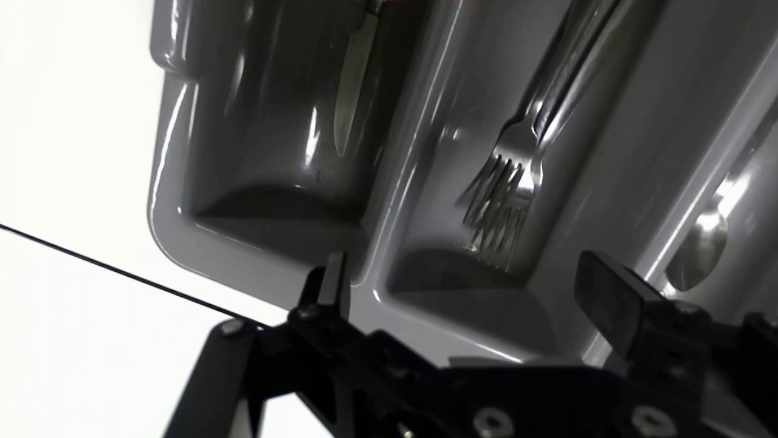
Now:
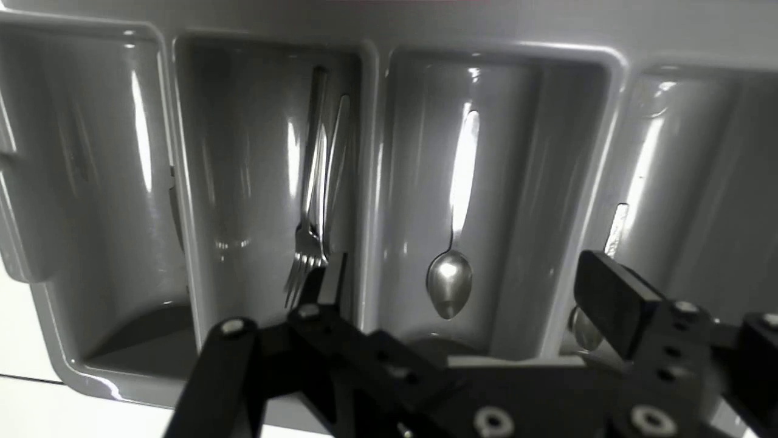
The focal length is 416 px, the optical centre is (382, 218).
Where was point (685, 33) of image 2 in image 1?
out of view
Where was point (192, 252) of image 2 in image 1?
[437, 81]
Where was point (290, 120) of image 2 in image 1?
out of view
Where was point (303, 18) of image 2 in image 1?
out of view
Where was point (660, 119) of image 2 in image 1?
out of view
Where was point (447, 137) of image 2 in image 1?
out of view
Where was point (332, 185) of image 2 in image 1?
[584, 71]
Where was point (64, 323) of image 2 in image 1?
[191, 155]
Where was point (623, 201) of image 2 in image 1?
out of view
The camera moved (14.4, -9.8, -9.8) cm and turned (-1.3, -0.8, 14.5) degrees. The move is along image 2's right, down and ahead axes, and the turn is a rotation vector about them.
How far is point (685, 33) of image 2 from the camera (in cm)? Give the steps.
In image 1: out of view, so can't triangulate
Depth by eye: about 20.2 cm
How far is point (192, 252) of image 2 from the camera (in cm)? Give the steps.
In image 1: (437, 81)
Lens distortion: small
Corrected for the turn = (437, 81) rotated by (1.3, 0.8, -14.5) degrees = (406, 60)
Shift in x = 406 - 192 = 214 px
Pixels from centre = 406 - 382 = 24 px
Depth = (focal length * move right - pixels from centre * move ahead) / shift = (416 * 14.4 - 24 * (-9.8)) / 214 = (5990.4 - (-235.2)) / 214 = 6225.6 / 214 = 29.1 cm
